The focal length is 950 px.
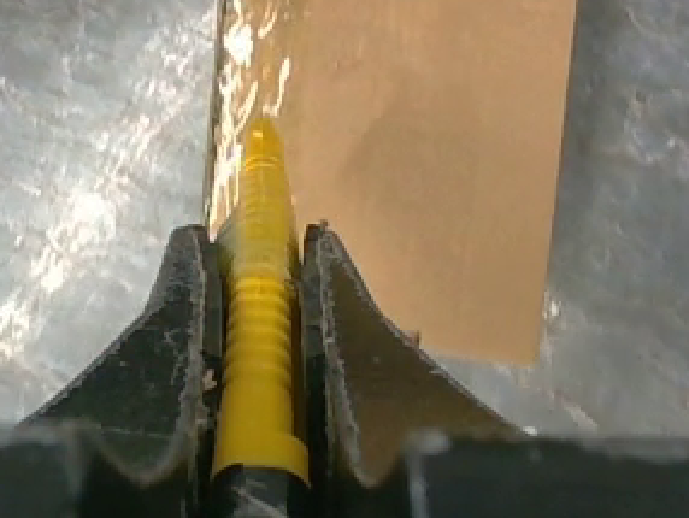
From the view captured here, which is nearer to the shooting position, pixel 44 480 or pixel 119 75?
pixel 44 480

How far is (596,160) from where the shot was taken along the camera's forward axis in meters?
0.295

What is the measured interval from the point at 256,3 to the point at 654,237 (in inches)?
5.57

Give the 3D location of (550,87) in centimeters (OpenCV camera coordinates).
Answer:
(5.3, -4.5, 24.4)

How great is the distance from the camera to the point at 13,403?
1.063ft

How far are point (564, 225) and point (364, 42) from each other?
0.093 meters

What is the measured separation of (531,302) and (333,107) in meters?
0.072

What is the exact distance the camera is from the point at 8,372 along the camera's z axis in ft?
1.059

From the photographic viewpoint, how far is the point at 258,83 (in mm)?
251

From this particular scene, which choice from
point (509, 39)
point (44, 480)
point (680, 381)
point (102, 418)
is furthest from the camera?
point (680, 381)

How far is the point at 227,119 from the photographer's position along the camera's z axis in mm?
253

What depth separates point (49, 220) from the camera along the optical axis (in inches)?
12.40

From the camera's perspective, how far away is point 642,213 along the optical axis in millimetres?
295

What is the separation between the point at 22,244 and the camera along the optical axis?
0.317m

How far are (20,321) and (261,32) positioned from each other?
140 mm

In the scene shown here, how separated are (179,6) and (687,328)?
18.9cm

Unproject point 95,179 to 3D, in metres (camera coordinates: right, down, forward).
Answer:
(-0.084, -0.027, 0.311)

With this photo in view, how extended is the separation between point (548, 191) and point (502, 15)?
1.86 inches

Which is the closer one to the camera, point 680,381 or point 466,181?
point 466,181

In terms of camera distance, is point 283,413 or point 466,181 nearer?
point 283,413

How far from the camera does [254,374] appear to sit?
4.03 inches

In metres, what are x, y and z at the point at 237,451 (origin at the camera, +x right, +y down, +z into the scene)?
(-0.010, 0.018, 0.091)

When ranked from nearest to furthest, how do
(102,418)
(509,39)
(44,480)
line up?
(44,480) < (102,418) < (509,39)
